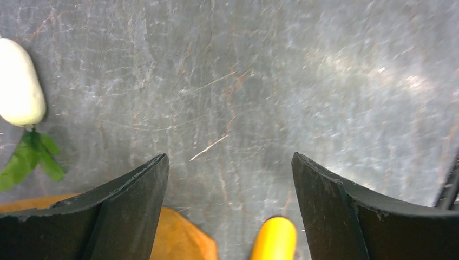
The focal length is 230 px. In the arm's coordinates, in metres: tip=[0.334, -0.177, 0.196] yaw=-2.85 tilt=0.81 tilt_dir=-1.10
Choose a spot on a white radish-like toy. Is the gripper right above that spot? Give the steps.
White radish-like toy: pixel (23, 103)
Where the gripper would land: (256, 132)
Offset right in the picture ~ -0.332 m
Offset up in the picture ~ 0.042 m
Picture right, in the arm's axes = (cos(yaw), sin(yaw)) = (cos(-2.85), sin(-2.85)) = (-0.958, -0.287)
Picture up, in the arm's axes = (-sin(yaw), cos(yaw)) = (0.287, -0.958)
Move = offset right * picture right + offset up * picture up = -0.332 * (-0.958, -0.287) + 0.042 * (0.287, -0.958) = (0.330, 0.055) m
New position = tip + move = (0.334, -0.177) + (0.330, 0.055) = (0.664, -0.122) m
Length of the move = sqrt(0.330**2 + 0.055**2) = 0.335 m
Lined up (within 0.02 m)? 0.335 >= 0.02, so no
